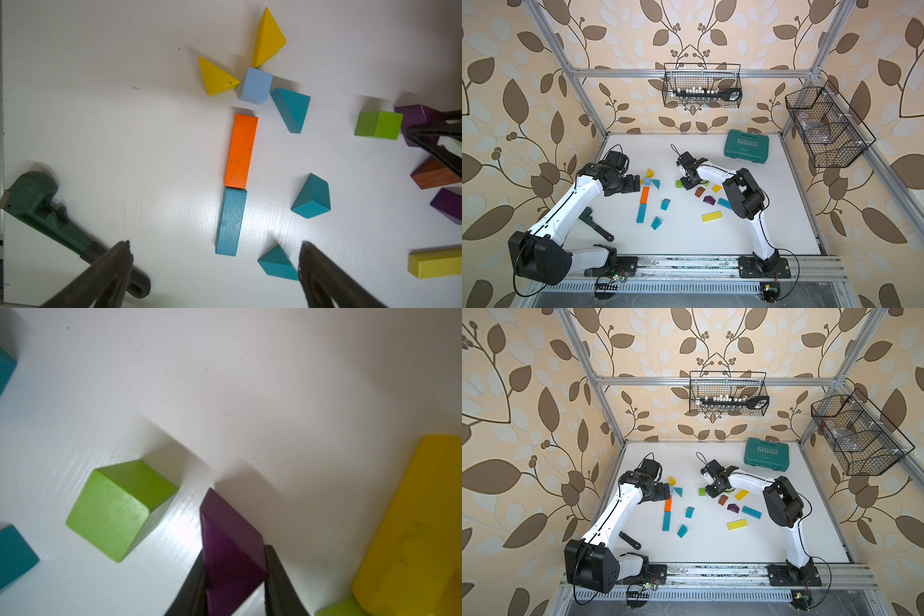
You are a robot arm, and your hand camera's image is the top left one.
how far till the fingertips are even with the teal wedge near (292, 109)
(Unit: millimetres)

I'd say 140 millimeters.

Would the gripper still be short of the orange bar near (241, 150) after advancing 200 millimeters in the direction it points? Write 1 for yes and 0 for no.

0

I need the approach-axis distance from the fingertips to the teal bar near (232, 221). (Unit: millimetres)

107 millimeters more.

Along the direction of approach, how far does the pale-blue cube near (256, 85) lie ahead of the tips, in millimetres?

146 millimeters ahead.

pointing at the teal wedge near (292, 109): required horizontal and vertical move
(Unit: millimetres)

91 millimeters right and 39 millimeters up in the gripper's frame.

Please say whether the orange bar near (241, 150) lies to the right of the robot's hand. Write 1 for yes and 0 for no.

1

